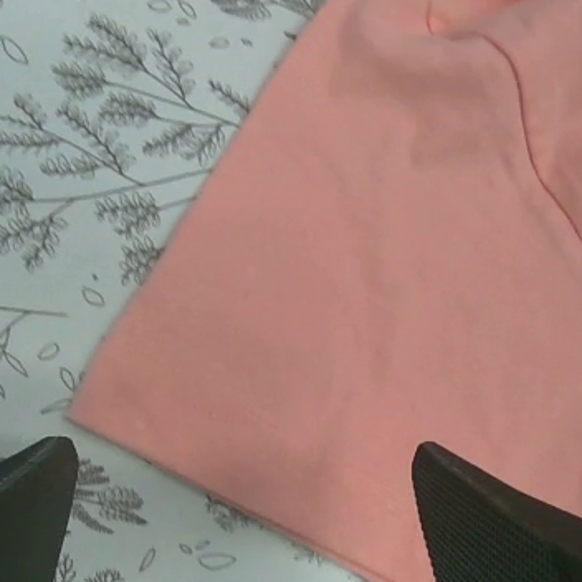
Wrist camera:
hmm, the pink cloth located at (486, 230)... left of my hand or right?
Right
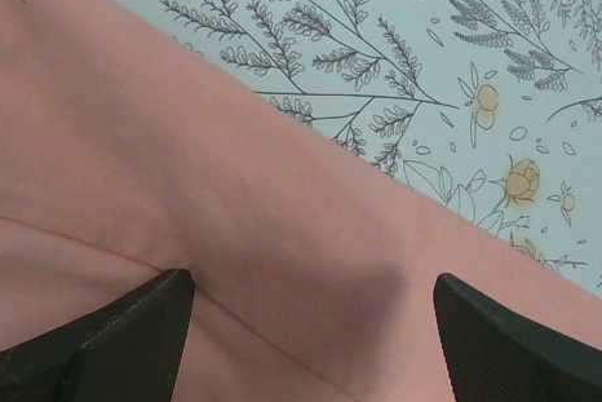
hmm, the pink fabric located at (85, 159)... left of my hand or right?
Left
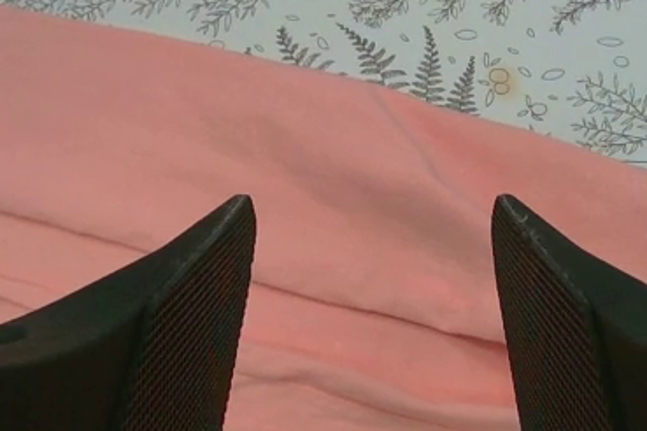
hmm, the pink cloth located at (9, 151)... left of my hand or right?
Left
